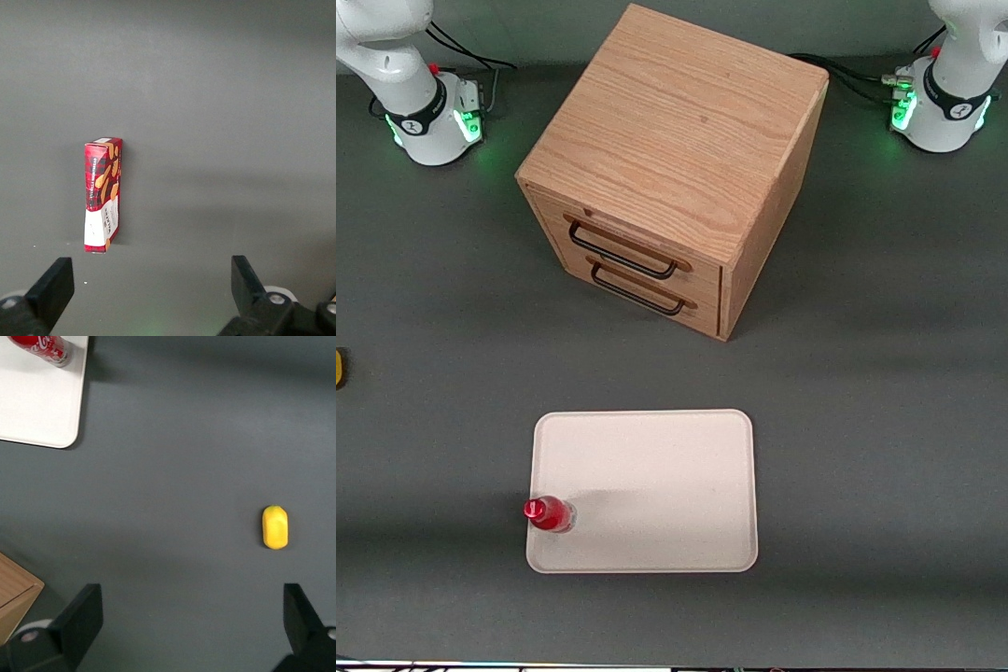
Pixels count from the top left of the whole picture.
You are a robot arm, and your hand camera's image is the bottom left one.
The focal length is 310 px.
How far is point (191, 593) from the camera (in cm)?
61.1
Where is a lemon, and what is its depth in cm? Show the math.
Position in the image: (275, 527)
Endpoints: (275, 505), (275, 549)
Apparent span = 549 - 505 = 44 px
Actual span ≈ 8.0 cm
Distance from the camera = focal length * actual span / apparent span = 310 * 8.0 / 44 = 56.4 cm
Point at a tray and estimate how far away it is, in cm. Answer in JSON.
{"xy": [5, 396], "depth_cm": 58.8}
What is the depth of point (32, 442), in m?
0.592
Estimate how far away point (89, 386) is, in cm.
58.3
